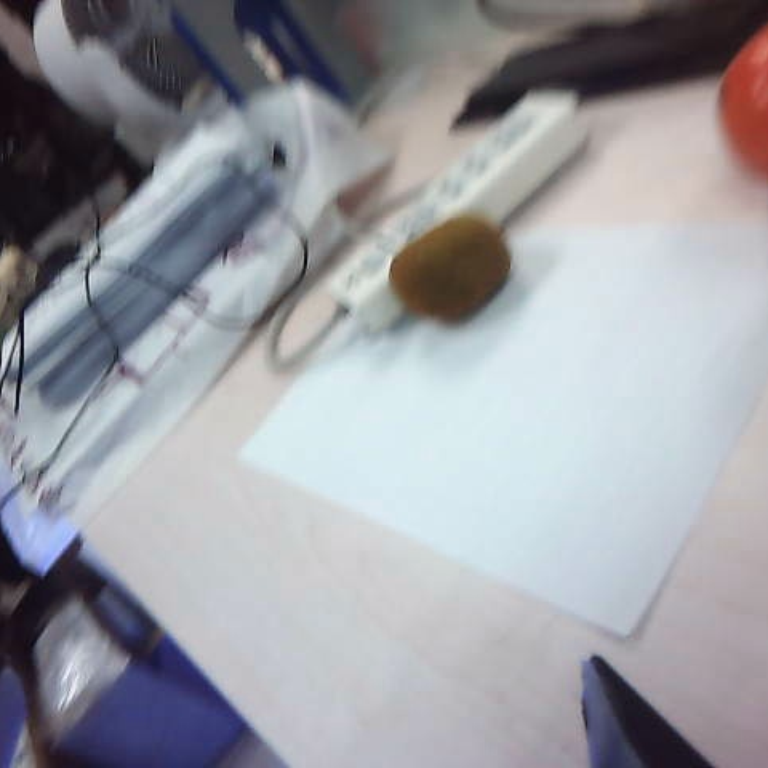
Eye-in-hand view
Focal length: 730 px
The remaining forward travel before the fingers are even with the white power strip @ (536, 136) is 41 centimeters.
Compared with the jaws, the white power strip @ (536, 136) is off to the right.
